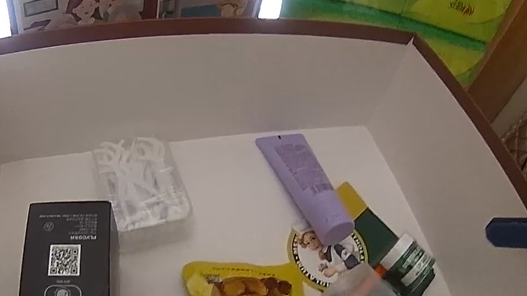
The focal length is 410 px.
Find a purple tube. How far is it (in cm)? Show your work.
Pixel: (292, 158)
Endpoints: (291, 195), (324, 172)
Size in pixels = √((324 − 291)² + (195 − 172)²) = 40 px
True size ≈ 3.2 cm
Distance = focal length × true size / size in pixels = 410 × 3.2 / 40 = 32.8 cm
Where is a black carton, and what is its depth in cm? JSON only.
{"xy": [68, 262], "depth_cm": 18.2}
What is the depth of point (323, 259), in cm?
29.4
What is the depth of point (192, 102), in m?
0.301
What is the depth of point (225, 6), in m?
0.331
